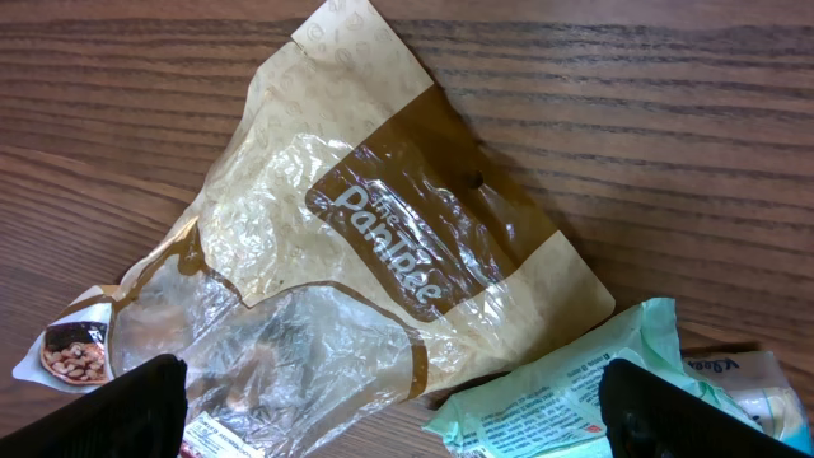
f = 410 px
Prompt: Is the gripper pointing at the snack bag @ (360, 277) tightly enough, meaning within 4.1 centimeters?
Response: yes

